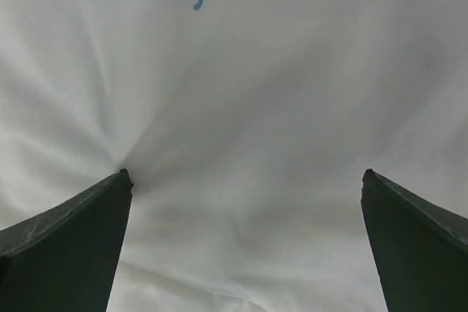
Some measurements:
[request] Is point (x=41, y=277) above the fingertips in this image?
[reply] No.
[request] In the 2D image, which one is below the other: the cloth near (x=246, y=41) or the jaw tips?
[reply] The jaw tips.
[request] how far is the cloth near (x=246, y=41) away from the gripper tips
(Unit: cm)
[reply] 5.2 centimeters.
